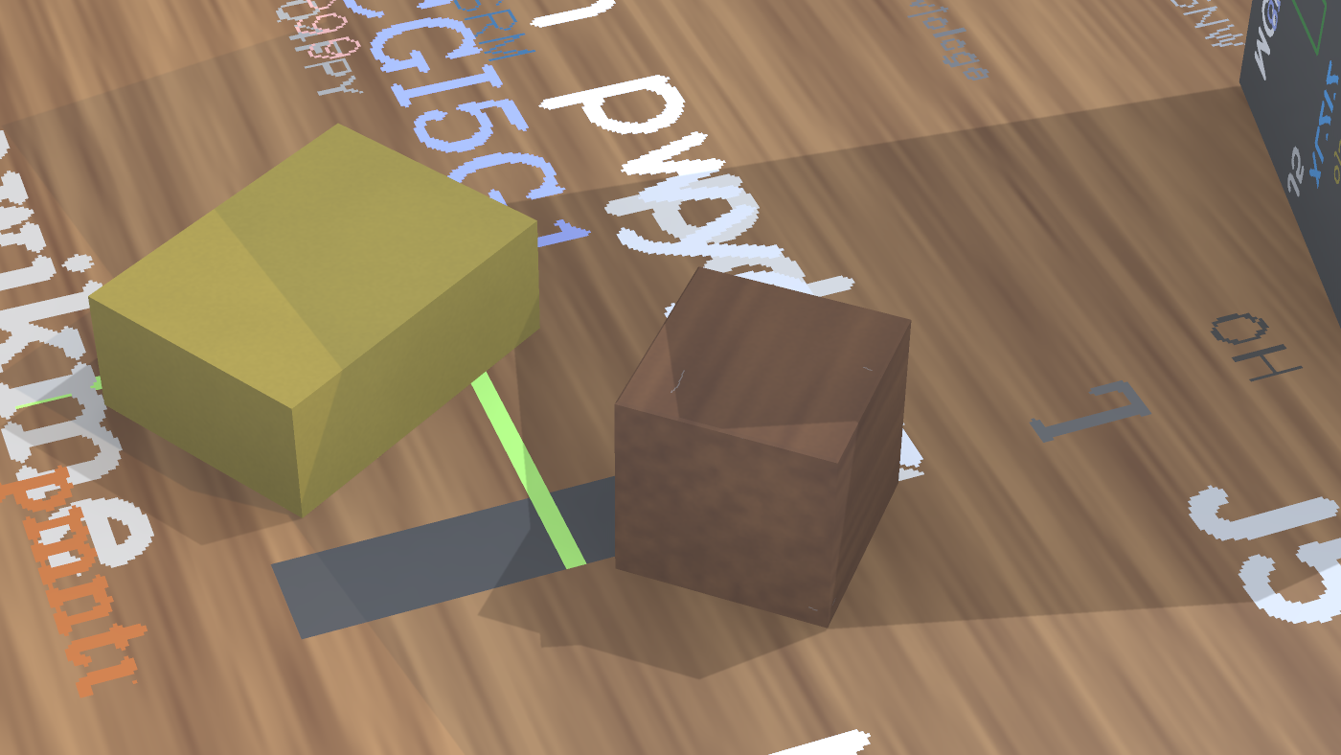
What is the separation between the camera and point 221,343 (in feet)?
1.360

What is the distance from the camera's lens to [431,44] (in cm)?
50.5

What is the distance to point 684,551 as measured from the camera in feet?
1.322

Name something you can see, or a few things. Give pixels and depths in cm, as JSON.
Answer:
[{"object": "cube", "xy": [760, 445], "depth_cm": 38.6}]

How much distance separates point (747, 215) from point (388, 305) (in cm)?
7.3

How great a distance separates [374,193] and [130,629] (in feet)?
0.254

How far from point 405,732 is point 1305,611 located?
0.399 ft

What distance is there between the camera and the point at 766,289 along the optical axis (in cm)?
40.8

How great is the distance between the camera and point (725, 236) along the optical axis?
1.529ft

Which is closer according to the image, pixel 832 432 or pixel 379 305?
pixel 832 432

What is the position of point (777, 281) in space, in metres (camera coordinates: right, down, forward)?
(0.016, -0.015, 0.458)

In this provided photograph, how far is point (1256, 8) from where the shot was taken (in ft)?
1.589

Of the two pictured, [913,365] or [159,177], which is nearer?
[913,365]

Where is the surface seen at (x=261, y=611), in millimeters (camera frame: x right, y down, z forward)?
(-55, 31, 404)

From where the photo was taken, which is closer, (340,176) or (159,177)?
(340,176)

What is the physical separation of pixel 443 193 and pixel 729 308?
5.7 cm

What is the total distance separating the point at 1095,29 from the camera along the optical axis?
0.510 m

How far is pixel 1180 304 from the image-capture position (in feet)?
1.492
